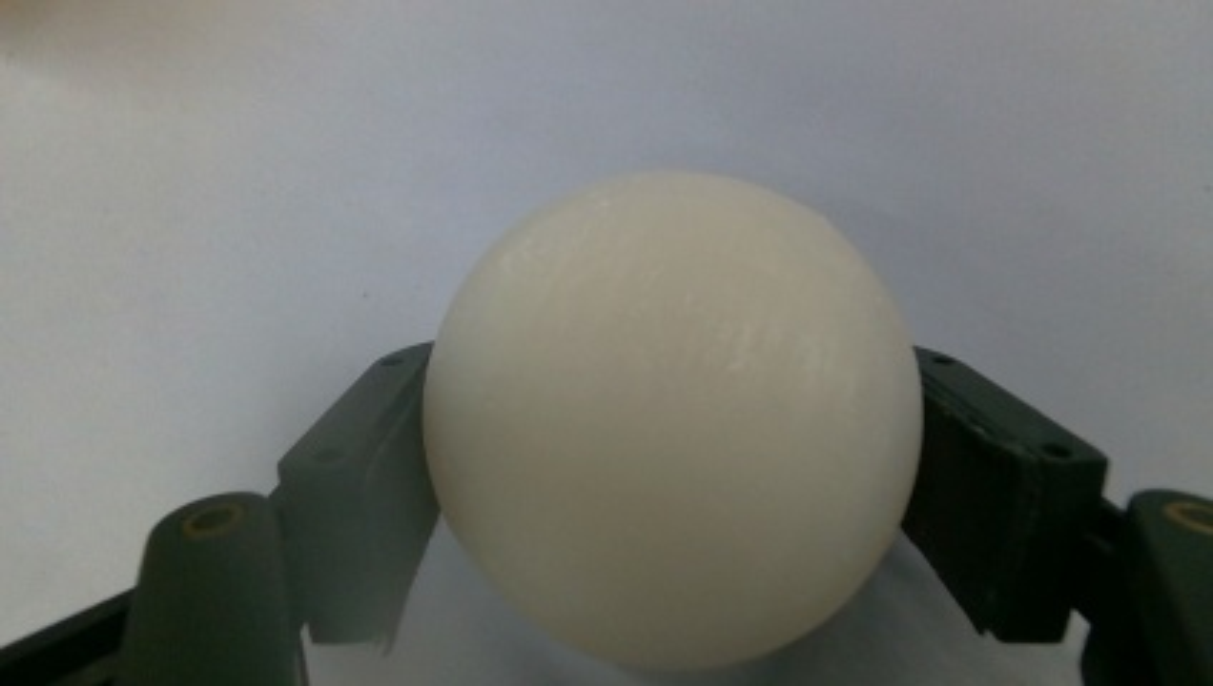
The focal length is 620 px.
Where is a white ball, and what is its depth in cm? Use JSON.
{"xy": [676, 395], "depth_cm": 6.4}
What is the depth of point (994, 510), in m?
0.07
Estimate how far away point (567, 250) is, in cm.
6.9
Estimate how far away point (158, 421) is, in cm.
12.3
